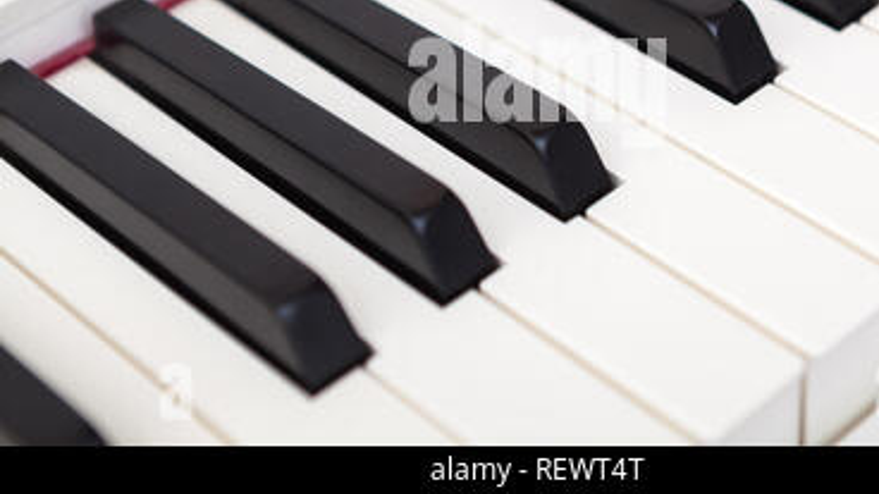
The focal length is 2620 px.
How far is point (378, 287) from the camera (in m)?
0.435
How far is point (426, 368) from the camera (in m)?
0.422
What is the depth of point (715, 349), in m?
0.421
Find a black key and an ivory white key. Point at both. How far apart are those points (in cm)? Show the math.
Black key: at (299, 149), depth: about 45.1 cm
Ivory white key: at (732, 134), depth: about 46.3 cm
Offset across the image: about 7.5 cm
Depth offset = 46.3 - 45.1 = 1.2 cm
Total distance = sqrt(offset across the image^2 + depth offset^2) = sqrt(7.5^2 + 1.2^2) = 7.6 cm
